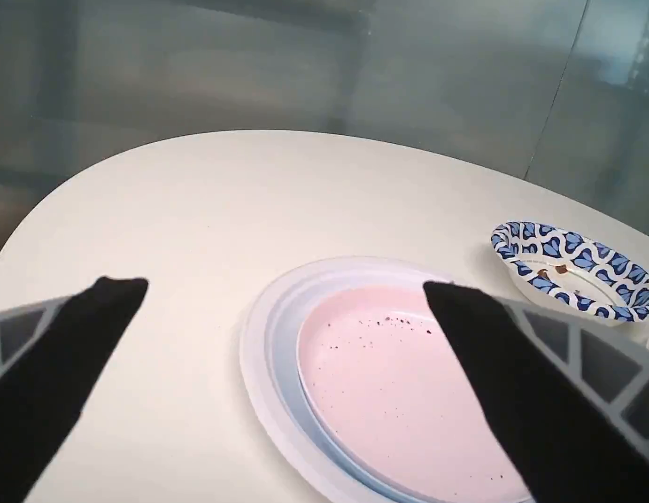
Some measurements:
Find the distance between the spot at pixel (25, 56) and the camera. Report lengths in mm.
743 millimetres or so.
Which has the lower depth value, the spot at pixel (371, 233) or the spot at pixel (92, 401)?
Looks like the spot at pixel (92, 401).
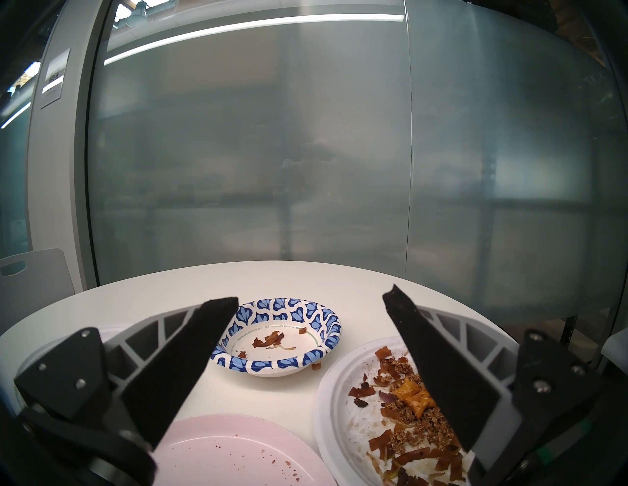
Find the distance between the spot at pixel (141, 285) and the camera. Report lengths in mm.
559 millimetres or so.
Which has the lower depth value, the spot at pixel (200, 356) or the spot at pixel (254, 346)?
Looks like the spot at pixel (200, 356).
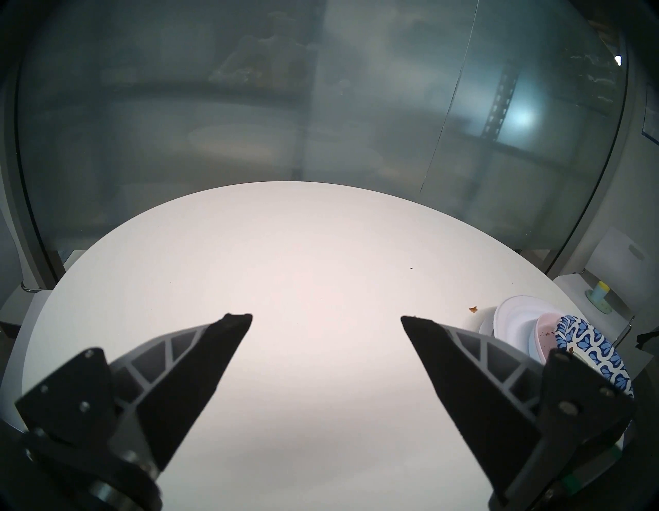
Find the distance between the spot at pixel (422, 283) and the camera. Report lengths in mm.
408 millimetres or so.
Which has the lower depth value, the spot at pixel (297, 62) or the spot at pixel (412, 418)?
Looks like the spot at pixel (412, 418).
